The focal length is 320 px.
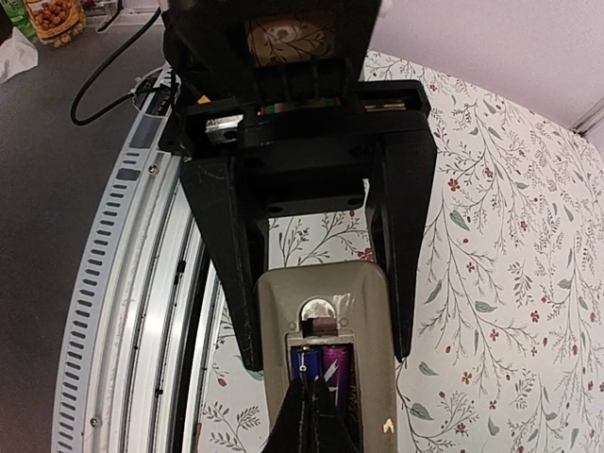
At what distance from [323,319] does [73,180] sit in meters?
0.359

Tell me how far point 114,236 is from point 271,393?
0.896 feet

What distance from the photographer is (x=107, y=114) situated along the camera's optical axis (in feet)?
1.156

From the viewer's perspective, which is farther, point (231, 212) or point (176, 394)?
point (176, 394)

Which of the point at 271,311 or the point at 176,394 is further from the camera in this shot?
the point at 176,394

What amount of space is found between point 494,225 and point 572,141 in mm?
369

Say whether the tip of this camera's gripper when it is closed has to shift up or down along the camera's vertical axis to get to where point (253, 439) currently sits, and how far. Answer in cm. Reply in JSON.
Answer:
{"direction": "down", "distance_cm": 14.4}

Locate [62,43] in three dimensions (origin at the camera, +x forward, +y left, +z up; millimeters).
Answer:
(395, 426, 319)

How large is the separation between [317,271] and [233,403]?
0.222 m

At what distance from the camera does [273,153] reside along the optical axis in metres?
0.114

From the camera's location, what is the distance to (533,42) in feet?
1.365

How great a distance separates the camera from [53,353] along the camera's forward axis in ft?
0.790

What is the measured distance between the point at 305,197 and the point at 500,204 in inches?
14.15

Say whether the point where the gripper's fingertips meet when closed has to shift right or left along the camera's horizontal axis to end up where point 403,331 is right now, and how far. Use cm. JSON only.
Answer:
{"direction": "right", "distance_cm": 3.3}

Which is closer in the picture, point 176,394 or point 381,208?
point 381,208

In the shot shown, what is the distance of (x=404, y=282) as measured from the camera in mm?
103

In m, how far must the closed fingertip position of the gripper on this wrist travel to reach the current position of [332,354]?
0.014

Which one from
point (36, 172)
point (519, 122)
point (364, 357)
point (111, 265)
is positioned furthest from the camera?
point (519, 122)

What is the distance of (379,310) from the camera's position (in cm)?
10.1

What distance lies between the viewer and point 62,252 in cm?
28.1

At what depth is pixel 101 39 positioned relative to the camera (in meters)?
0.406

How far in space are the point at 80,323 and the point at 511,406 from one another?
1.592 feet

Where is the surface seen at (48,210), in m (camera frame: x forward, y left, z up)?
(0.294, 0.298, 0.016)

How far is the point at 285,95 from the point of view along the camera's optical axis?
0.257ft

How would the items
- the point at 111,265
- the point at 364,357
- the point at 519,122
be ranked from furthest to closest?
the point at 519,122 → the point at 111,265 → the point at 364,357

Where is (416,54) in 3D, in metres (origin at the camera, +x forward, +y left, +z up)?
(0.514, -0.210, 0.315)

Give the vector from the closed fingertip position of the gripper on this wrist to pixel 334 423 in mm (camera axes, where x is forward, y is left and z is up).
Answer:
(-28, -6, 6)
